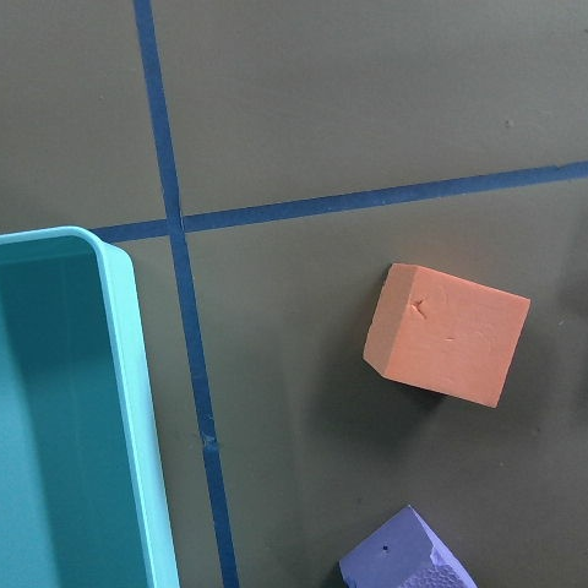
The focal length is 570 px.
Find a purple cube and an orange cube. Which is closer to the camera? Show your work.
Purple cube: at (403, 556), depth ≈ 32.7 cm
Orange cube: at (444, 331), depth ≈ 29.3 cm
Compare the depths: 29.3 < 32.7
Closer: orange cube
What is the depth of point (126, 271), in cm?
31.3
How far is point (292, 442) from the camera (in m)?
0.36
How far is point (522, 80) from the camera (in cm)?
34.1
